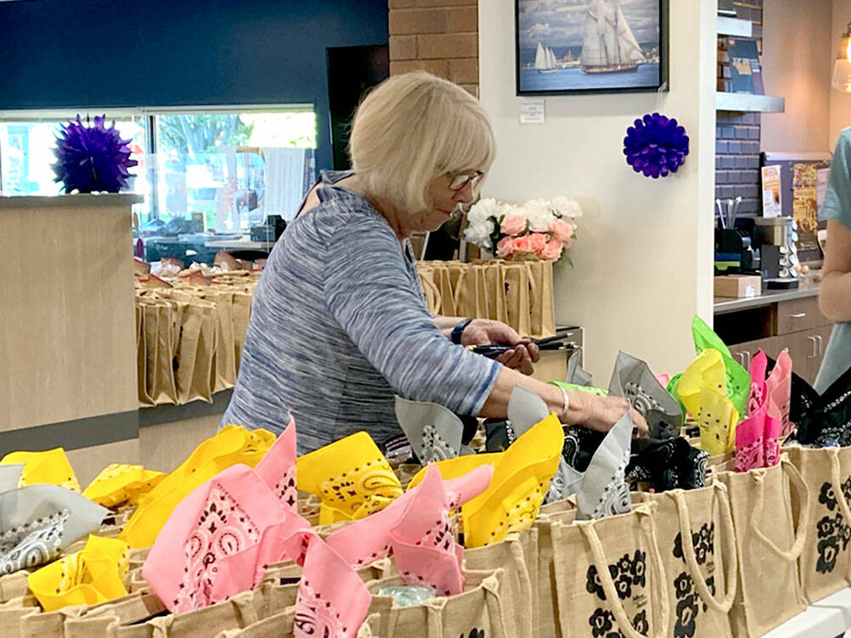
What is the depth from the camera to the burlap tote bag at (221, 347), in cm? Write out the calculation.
Opposite edges: (217, 289), (227, 390)
Physical span parallel to the image plane ≈ 34.0 cm
Span in the image = √((227 - 217)² + (390 - 289)²) = 101 px
Focal length ≈ 1330 px
Depth = focal length · physical span / span in the image = 1330 · 34.0 / 101 = 447.7 cm
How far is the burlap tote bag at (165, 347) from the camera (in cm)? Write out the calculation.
Opposite edges: (166, 302), (166, 404)
Physical span parallel to the image plane ≈ 32.8 cm
Span in the image = 404 - 302 = 102 px
Depth = focal length · physical span / span in the image = 1330 · 32.8 / 102 = 427.7 cm
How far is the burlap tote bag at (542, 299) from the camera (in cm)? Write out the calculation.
Opposite edges: (538, 260), (541, 338)
Physical span parallel to the image plane ≈ 33.4 cm
Span in the image = √((541 - 538)² + (338 - 260)²) = 78 px
Depth = focal length · physical span / span in the image = 1330 · 33.4 / 78 = 569.5 cm
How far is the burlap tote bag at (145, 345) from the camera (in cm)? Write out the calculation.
Opposite edges: (146, 302), (146, 407)
Physical span parallel to the image plane ≈ 33.2 cm
Span in the image = 407 - 302 = 105 px
Depth = focal length · physical span / span in the image = 1330 · 33.2 / 105 = 420.5 cm
